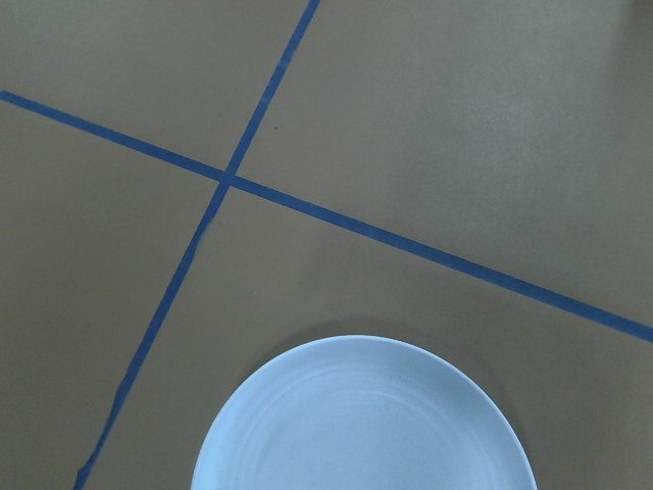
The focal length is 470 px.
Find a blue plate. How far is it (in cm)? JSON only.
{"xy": [350, 412], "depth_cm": 34.4}
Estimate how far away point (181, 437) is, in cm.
36.0
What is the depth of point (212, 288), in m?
0.385
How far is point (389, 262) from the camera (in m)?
0.372
